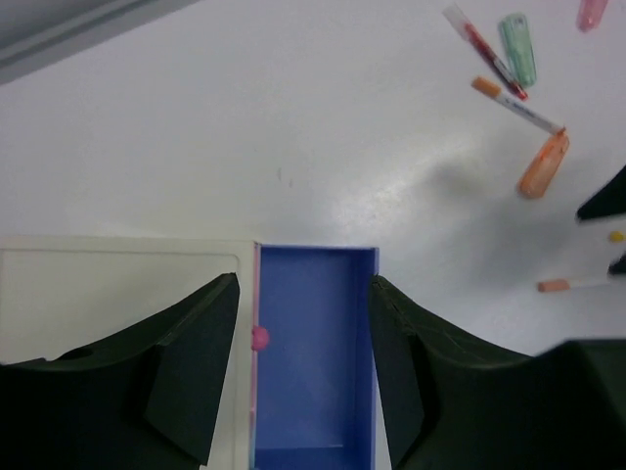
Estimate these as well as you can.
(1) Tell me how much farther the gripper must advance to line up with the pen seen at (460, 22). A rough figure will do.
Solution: approx. 40 centimetres
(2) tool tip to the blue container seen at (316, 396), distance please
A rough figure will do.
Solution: approx. 31 centimetres
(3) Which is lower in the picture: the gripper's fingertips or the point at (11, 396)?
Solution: the point at (11, 396)
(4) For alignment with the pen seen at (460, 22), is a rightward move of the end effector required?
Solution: yes
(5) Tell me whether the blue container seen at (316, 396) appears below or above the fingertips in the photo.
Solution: below
